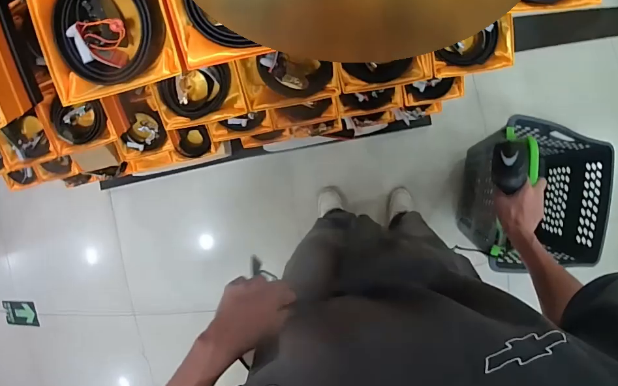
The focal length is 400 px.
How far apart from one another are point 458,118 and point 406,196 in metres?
0.384

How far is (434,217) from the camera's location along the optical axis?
59.69 inches

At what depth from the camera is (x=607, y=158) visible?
1008 millimetres

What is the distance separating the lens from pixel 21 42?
0.400 m

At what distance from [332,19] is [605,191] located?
1.113m

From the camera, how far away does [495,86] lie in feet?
4.819

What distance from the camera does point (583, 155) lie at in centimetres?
114.0

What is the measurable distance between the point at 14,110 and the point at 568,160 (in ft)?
5.200

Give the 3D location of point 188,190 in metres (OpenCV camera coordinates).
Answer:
(-0.473, -0.005, 1.532)

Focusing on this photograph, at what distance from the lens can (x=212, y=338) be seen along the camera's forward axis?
44.2cm

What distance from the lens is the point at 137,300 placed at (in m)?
1.691

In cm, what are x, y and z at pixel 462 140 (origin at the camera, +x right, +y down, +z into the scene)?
(62.1, -19.9, 152.9)

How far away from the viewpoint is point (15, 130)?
0.688m

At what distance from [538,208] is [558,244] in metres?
0.801

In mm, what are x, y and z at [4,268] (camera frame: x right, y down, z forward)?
(-1728, 498, 1799)

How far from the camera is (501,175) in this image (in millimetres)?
653

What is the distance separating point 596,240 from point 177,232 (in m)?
1.550
